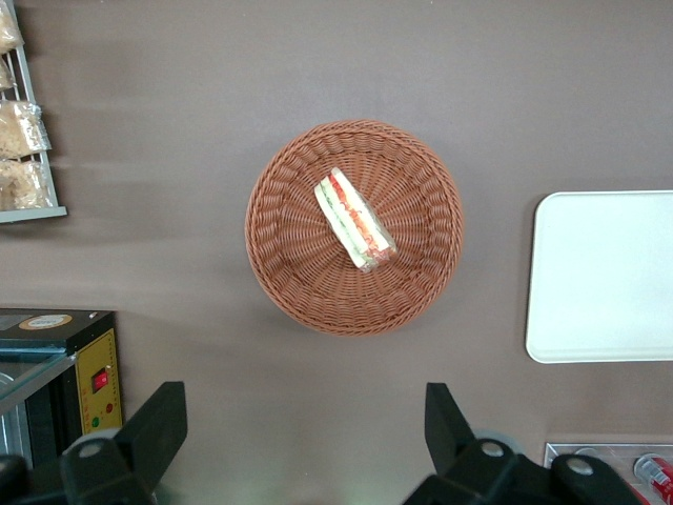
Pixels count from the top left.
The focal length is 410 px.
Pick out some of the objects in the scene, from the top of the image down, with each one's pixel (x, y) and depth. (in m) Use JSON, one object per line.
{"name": "white wire rack", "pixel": [23, 88], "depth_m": 0.546}
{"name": "packaged bread", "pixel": [22, 184], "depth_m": 0.546}
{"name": "wrapped sandwich", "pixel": [355, 225], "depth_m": 0.491}
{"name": "brown wicker basket", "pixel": [296, 257], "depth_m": 0.599}
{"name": "white tray", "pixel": [602, 281], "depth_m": 0.617}

